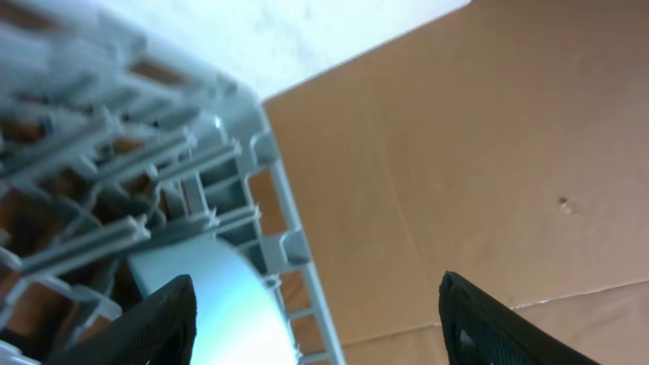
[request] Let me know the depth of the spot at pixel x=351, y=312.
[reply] The distance from the camera to the spot at pixel x=351, y=312 is 50.1 centimetres.
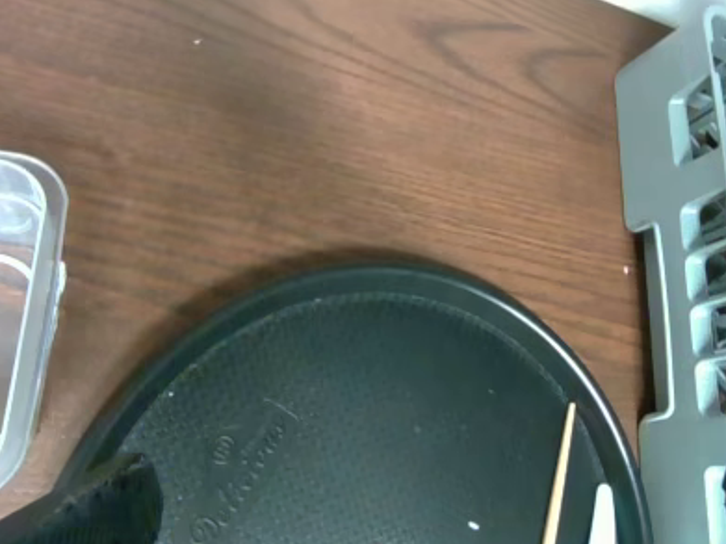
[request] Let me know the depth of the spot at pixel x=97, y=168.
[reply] The distance from the camera to the spot at pixel x=97, y=168 is 36.4 centimetres.
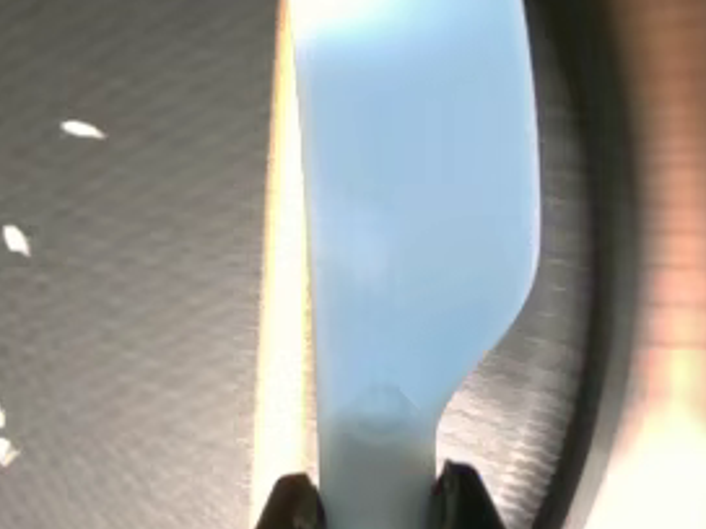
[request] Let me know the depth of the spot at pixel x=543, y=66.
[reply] The distance from the camera to the spot at pixel x=543, y=66 is 18.2 centimetres.
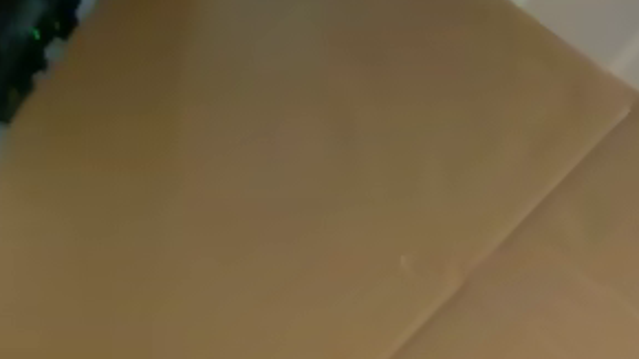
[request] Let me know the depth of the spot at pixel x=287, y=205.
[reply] The distance from the camera to the spot at pixel x=287, y=205 is 59.5 centimetres.
